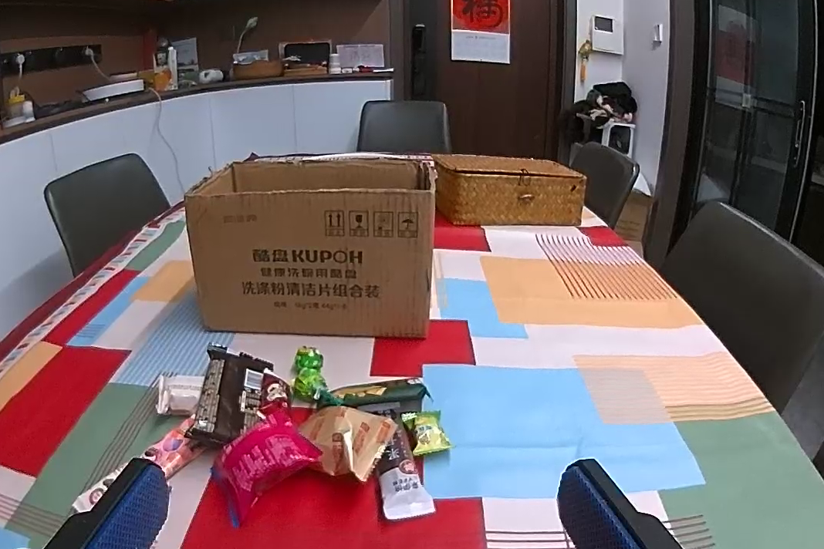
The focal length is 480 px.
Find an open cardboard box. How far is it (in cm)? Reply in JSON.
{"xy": [315, 261], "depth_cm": 42.8}
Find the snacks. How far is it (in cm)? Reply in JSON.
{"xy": [311, 426], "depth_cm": 31.8}
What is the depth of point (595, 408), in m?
0.364
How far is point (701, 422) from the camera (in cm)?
33.3
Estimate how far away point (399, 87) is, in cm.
219.2
